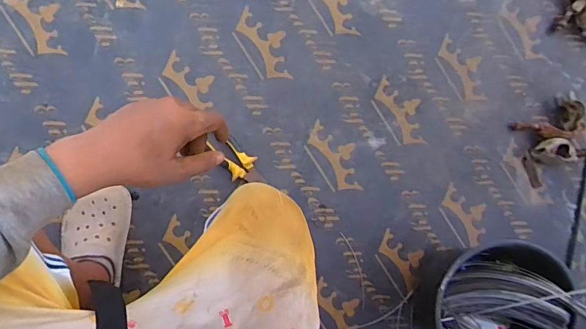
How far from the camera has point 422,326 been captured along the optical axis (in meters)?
0.919

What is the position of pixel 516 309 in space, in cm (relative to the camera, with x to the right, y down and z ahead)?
(42.8, 28.2, 84.1)

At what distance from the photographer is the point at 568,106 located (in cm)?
108.3

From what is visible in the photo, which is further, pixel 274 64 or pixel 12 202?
pixel 274 64

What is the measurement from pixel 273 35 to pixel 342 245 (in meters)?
0.459

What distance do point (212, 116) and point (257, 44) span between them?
52.7 centimetres

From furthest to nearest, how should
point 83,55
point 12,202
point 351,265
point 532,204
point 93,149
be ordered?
point 532,204 → point 351,265 → point 83,55 → point 93,149 → point 12,202

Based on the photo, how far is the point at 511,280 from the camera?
843mm

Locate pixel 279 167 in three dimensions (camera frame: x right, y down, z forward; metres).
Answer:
(-0.029, 0.008, 0.874)

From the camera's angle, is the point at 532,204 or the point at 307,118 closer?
the point at 307,118

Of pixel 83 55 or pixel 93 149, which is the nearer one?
pixel 93 149

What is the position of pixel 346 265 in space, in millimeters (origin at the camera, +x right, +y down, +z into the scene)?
(110, 215, 895)

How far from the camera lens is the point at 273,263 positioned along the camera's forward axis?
0.517 m

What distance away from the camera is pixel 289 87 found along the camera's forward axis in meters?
0.900

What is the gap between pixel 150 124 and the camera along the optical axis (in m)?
0.360

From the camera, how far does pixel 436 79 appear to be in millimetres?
975

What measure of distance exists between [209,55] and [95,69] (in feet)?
0.734

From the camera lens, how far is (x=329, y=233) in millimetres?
891

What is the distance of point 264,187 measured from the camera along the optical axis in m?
0.566

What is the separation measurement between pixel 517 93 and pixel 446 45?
0.211 m

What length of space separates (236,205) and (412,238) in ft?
1.736

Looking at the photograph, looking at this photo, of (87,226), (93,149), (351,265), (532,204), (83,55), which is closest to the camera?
(93,149)

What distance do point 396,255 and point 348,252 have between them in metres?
0.112
